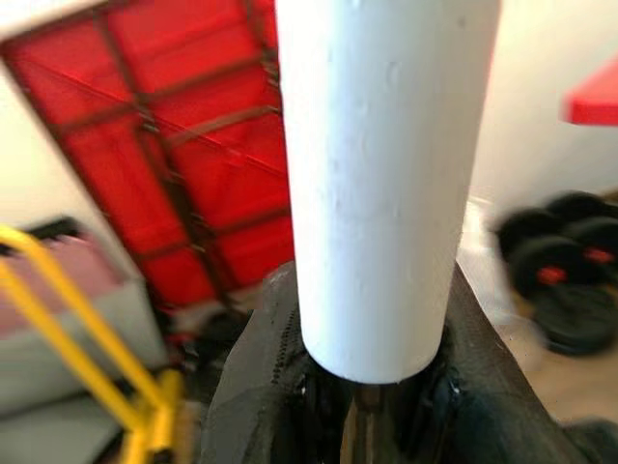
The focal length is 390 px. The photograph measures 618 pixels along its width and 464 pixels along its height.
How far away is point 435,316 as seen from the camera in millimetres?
61

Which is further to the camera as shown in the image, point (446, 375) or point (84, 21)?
point (84, 21)

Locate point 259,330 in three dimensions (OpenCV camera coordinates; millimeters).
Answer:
(-9, 19, 71)

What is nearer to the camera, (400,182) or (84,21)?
(400,182)

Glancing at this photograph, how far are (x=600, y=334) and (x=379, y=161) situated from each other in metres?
1.098

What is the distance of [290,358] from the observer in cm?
6.5

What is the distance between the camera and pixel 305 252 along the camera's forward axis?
0.060 metres

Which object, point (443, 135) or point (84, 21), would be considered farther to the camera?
point (84, 21)

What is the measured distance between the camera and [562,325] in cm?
94.2

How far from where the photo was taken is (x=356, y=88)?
4.9 cm

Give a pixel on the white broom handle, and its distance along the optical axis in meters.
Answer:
(387, 174), 0.052 meters

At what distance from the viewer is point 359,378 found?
0.062 meters

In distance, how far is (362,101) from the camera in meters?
0.049

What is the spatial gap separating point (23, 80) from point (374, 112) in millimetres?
1181

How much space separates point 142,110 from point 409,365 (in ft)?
3.529

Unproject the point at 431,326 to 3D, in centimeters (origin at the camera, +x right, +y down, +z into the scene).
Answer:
(1.9, 1.5, 6.1)

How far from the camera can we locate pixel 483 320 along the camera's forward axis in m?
0.073
